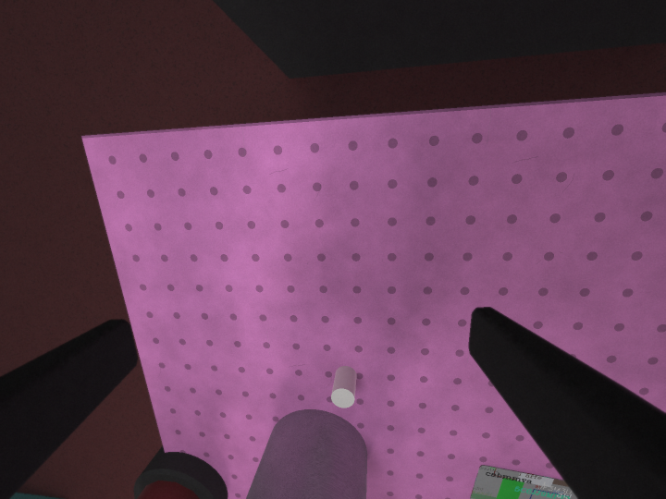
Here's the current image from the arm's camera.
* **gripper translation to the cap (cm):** 2 to the right / 10 down / 10 forward
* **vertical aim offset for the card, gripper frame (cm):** 20 down
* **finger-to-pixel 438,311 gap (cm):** 15
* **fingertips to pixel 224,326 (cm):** 17
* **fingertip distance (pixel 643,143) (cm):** 22
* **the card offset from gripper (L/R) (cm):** 17 to the right
